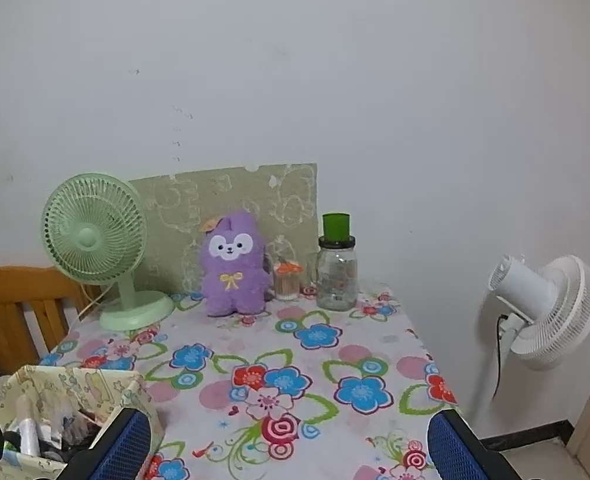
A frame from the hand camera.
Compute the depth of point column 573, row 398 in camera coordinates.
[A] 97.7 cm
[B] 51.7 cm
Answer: A
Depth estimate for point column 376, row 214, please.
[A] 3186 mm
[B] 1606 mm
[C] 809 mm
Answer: C
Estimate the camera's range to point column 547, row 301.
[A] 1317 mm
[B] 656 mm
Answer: B
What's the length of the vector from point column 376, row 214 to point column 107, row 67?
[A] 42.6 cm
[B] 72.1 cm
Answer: B
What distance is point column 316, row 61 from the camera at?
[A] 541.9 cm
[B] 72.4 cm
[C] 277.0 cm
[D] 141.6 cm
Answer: B
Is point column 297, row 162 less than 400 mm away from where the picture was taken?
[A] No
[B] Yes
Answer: A
